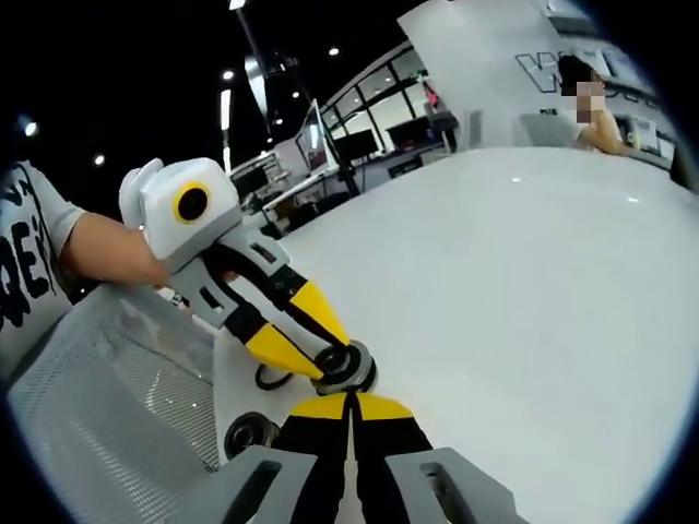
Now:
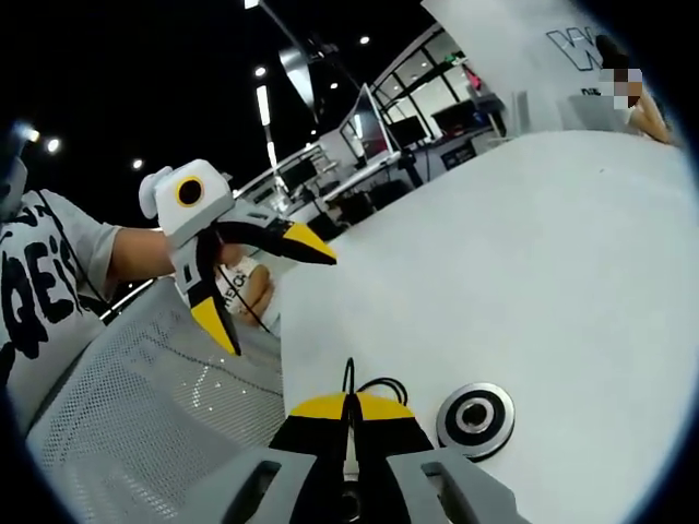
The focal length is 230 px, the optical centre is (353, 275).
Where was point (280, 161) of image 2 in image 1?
[234, 167]
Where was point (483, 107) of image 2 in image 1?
[437, 124]
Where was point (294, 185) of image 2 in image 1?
[245, 192]
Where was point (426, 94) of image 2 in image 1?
[384, 109]
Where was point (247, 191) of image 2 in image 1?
hidden
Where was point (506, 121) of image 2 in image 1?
[458, 138]
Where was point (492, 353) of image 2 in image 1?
[370, 323]
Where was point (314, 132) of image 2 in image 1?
[270, 140]
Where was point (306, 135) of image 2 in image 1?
[261, 143]
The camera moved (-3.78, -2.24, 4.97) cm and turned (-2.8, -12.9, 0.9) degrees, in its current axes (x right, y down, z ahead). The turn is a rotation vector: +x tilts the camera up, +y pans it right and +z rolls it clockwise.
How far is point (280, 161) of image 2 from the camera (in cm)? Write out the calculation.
Match in image 1: (234, 167)
Lens distortion: too large to triangulate
Estimated depth ~ 395.9 cm
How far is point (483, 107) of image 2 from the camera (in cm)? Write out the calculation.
Match in image 1: (437, 124)
Lens distortion: too large to triangulate
Estimated depth ~ 137.3 cm
